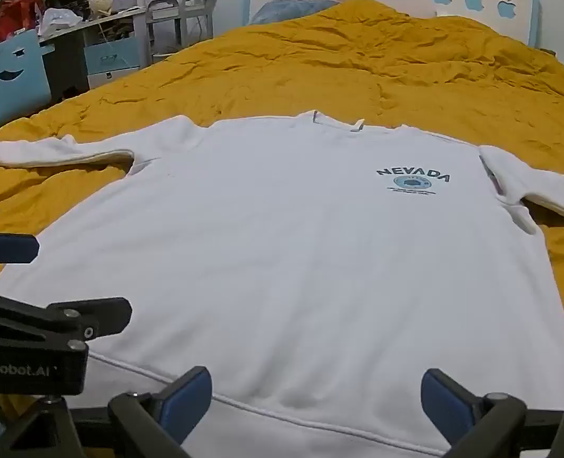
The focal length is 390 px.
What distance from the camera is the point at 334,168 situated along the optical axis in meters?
0.503

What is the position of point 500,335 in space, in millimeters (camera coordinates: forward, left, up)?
(220, -141, -67)

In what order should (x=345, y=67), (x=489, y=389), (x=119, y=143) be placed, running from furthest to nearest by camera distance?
(x=345, y=67) > (x=119, y=143) > (x=489, y=389)

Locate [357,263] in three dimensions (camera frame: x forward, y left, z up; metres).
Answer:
(0.305, -0.059, -0.027)

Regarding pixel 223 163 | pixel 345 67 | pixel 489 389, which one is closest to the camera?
pixel 489 389

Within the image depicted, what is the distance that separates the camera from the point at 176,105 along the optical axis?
0.827m

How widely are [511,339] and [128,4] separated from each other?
262.4 cm

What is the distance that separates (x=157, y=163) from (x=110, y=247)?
23.7cm

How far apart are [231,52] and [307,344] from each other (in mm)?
1273

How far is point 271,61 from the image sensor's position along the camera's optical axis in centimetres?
125.2

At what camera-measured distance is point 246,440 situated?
18.1cm

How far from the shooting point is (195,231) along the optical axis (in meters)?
0.362

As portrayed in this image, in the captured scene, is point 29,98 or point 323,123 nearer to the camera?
point 323,123

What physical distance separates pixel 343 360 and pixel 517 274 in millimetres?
173

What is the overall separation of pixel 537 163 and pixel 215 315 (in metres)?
0.558

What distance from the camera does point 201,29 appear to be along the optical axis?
2070 mm

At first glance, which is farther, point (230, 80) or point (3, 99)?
point (3, 99)

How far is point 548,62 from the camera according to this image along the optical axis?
1348 mm

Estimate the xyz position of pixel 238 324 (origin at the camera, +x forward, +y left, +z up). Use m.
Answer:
(0.247, 0.029, -0.061)

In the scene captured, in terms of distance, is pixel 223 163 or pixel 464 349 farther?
pixel 223 163

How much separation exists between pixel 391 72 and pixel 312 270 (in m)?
1.019

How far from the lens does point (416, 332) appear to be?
0.759 feet

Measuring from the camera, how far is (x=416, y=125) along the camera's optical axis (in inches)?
26.54
